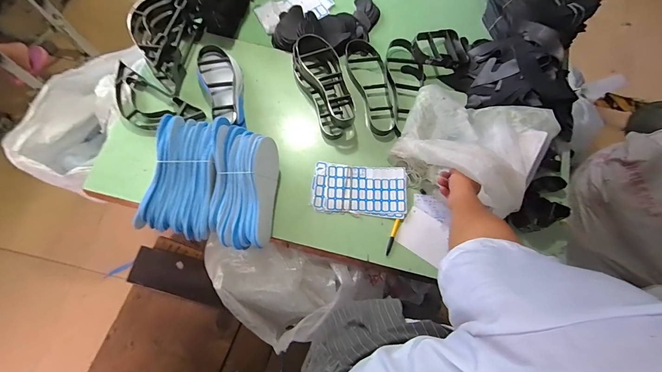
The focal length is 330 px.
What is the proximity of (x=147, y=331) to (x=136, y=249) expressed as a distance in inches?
14.16

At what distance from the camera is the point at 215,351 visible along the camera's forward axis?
1258 mm

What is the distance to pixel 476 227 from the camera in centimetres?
49.0

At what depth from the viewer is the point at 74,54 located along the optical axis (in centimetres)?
177.1

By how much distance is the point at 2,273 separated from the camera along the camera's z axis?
4.651 feet

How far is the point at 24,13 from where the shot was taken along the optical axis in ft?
5.51

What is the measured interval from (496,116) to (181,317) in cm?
126.2

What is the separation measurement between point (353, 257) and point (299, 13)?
685 millimetres

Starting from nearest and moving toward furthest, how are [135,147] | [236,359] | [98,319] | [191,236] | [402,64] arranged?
1. [191,236]
2. [135,147]
3. [402,64]
4. [236,359]
5. [98,319]

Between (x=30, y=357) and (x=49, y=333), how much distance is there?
10.2 centimetres

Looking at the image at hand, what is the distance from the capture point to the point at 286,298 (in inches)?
32.55

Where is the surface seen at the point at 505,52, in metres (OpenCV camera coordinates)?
(0.429, -0.329, 0.813)

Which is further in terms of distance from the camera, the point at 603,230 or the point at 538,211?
the point at 603,230

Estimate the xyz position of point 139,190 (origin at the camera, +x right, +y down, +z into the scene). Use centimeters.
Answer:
(-47.0, 1.1, 81.2)

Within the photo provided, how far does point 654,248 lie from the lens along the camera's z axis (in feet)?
3.86

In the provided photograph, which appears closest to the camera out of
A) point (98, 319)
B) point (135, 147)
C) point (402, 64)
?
point (135, 147)

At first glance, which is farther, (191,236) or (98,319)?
(98,319)

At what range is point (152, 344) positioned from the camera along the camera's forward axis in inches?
48.63

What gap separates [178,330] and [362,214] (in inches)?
35.62

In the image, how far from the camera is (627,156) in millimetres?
1216

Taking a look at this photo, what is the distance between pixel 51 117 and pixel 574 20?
4.858 feet

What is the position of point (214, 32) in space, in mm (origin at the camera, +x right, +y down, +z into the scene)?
(-328, -433, 931)

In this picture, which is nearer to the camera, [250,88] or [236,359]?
[250,88]
